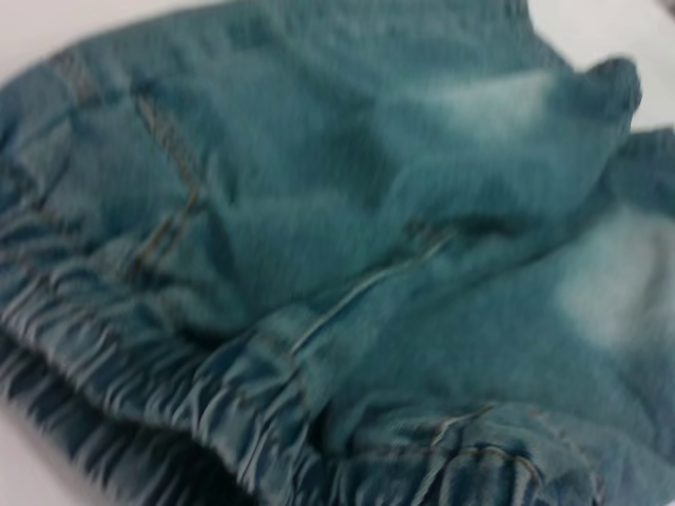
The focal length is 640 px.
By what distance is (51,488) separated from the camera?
0.192 m

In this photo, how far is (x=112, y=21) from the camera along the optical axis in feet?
1.007
